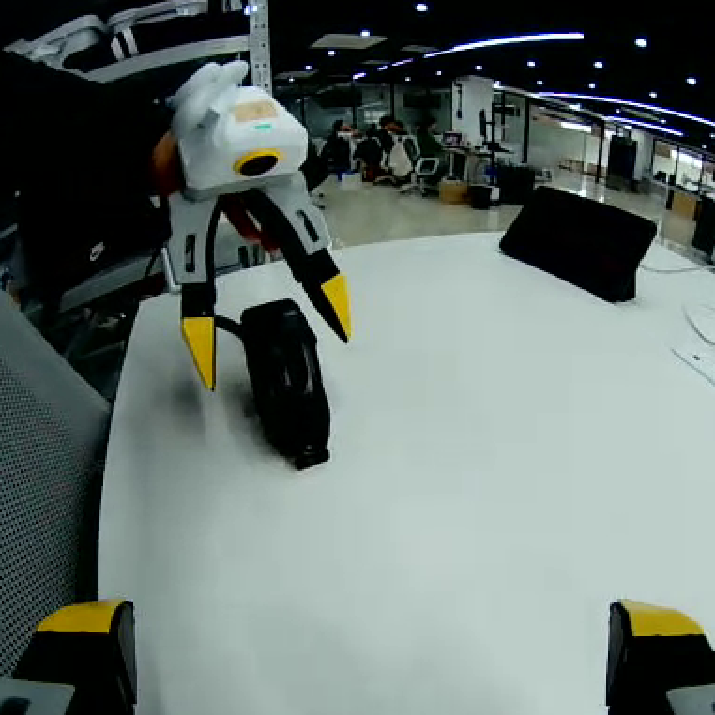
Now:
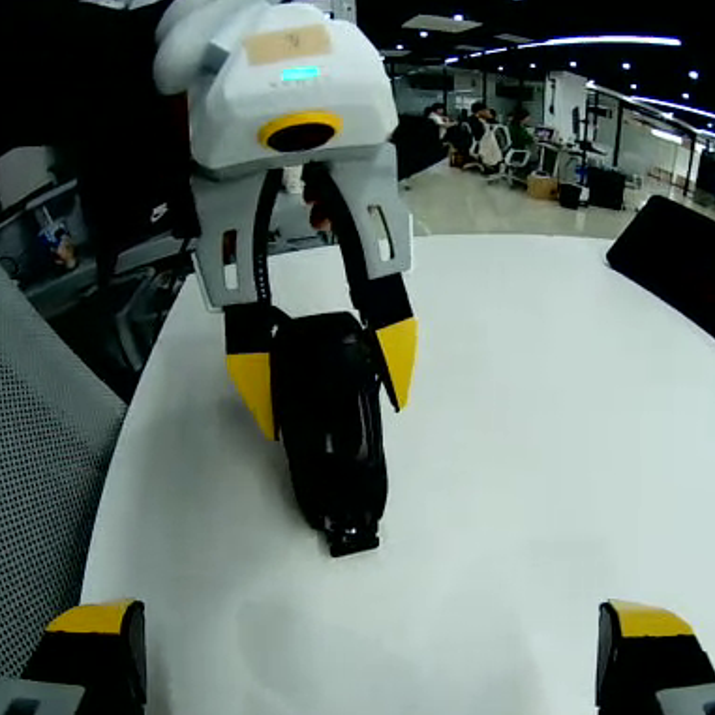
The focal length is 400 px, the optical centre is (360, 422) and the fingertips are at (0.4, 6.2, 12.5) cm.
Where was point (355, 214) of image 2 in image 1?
[288, 217]
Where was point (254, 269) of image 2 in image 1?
[205, 261]
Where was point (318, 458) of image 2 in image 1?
[276, 397]
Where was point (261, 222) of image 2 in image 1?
[211, 231]
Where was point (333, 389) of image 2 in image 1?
[281, 352]
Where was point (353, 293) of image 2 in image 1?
[293, 268]
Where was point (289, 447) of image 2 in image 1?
[255, 391]
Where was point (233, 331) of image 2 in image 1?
[188, 308]
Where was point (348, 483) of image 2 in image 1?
[300, 412]
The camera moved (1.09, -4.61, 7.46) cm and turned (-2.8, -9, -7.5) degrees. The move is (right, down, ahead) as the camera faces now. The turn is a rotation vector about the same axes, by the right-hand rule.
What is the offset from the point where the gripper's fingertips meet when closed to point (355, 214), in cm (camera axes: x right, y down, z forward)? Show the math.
In image 1: (288, 217)
Lens distortion: too large to triangulate
Depth ≈ 15.9 cm
Right of the camera ≈ -0.2 cm
Down from the camera ≈ -9.1 cm
From the fingertips = (right, down, depth) - fingertips = (-0.2, -9.1, 15.9) - (0.4, 6.2, 12.5) = (-0.6, -15.3, 3.4) cm
If I closed now, would that point be between the fingertips? no
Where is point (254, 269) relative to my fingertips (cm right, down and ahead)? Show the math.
In image 1: (205, 261)
Lens distortion: too large to triangulate
Depth ≈ 16.1 cm
Right of the camera ≈ -4.6 cm
Down from the camera ≈ -6.7 cm
From the fingertips = (right, down, depth) - fingertips = (-4.6, -6.7, 16.1) - (0.4, 6.2, 12.5) = (-5.0, -12.9, 3.6) cm
If I closed now, would that point be between the fingertips? no
